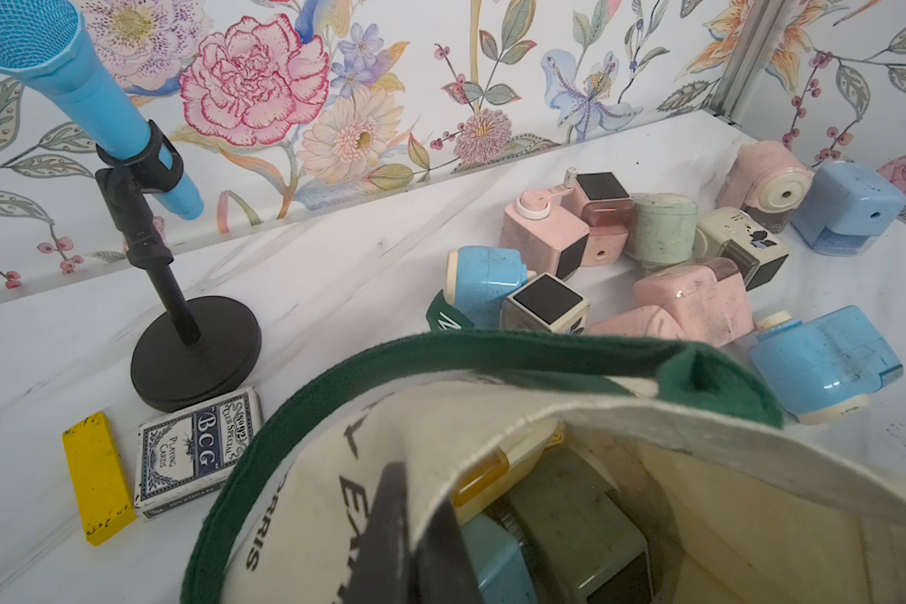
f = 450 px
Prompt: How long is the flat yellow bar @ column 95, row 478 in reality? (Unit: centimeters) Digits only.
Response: 9.0

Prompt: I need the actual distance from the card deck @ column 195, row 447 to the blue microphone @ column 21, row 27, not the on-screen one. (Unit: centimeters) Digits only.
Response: 27.5

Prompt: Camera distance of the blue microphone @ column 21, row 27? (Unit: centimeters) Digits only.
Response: 21.2

